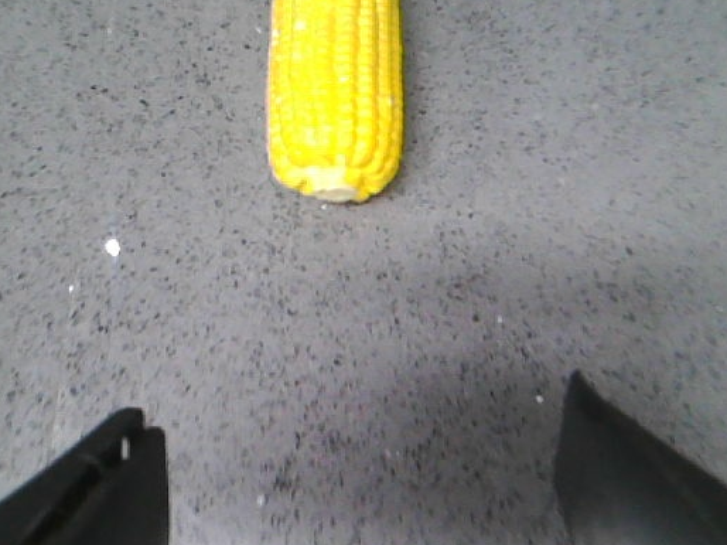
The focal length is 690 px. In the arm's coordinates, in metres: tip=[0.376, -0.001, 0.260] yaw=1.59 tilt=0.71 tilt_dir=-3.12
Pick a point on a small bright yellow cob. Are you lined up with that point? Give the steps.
Small bright yellow cob: pixel (335, 65)
Going straight down, the gripper lands at: (362, 490)
Offset right in the picture ≈ -0.006 m
Offset up in the picture ≈ 0.144 m
Picture right, in the arm's axes = (cos(yaw), sin(yaw)) = (cos(1.59), sin(1.59)) = (-0.019, 1.000)
Picture up, in the arm's axes = (-sin(yaw), cos(yaw)) = (-1.000, -0.019)
Move = offset right × picture right + offset up × picture up = -0.006 × (-0.019, 1.000) + 0.144 × (-1.000, -0.019) = (-0.144, -0.009) m
Target = tip + move = (0.376, -0.001) + (-0.144, -0.009) = (0.232, -0.010) m
Distance to move = √((-0.144)² + (-0.009)²) = 0.144 m
Lined up (within 0.02 m)? 0.144 ≥ 0.02, so no
